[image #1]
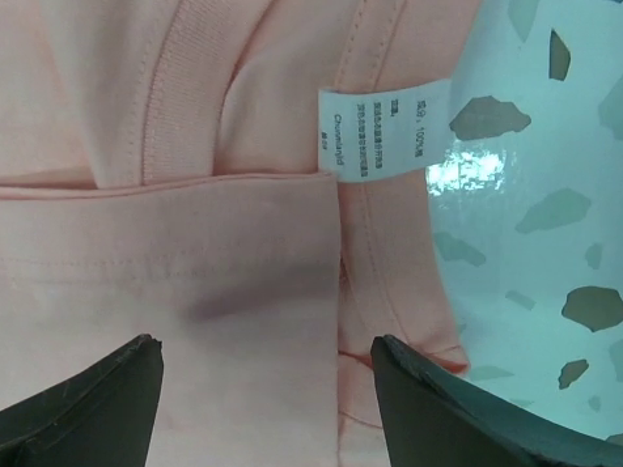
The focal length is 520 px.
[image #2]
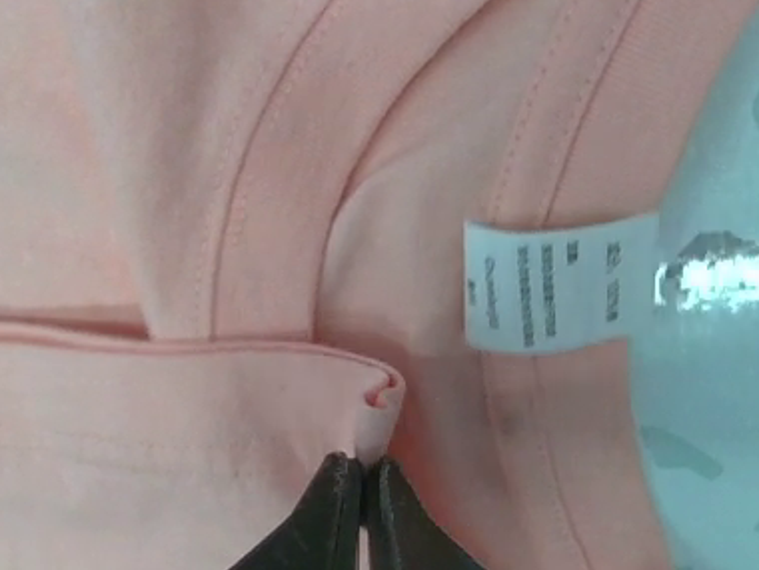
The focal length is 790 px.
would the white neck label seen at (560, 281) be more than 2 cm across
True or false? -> true
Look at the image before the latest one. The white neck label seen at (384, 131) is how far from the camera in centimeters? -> 13.6
